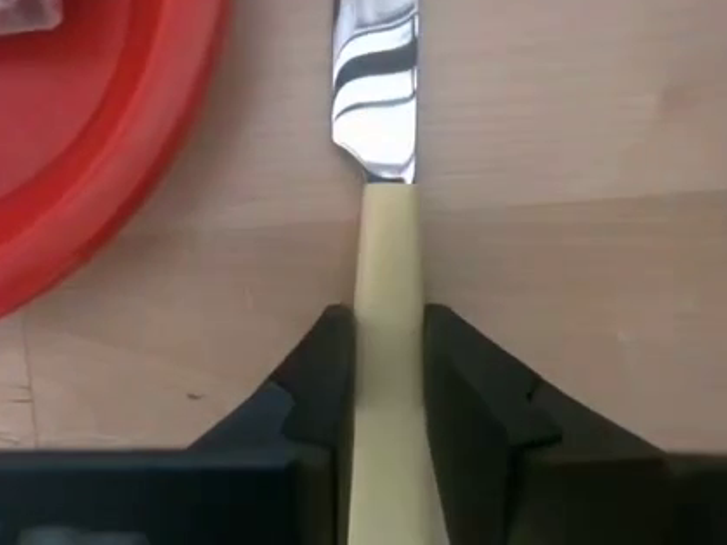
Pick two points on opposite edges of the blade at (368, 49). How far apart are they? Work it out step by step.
True size ≈ 1.4 cm
Endpoints: (333, 49), (416, 51)
Apparent size = √((416 - 333)² + (51 - 49)²) = 83 px
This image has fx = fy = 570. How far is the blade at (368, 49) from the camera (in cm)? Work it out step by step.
Distance from the camera = focal length · true size / apparent size = 570 · 1.4 / 83 = 9.6 cm
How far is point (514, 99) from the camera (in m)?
0.102
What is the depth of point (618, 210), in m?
0.104
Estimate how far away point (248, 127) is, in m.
0.101
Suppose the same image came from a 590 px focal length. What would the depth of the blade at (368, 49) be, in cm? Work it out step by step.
Distance from the camera = focal length · true size / apparent size = 590 · 1.4 / 83 = 10.0 cm
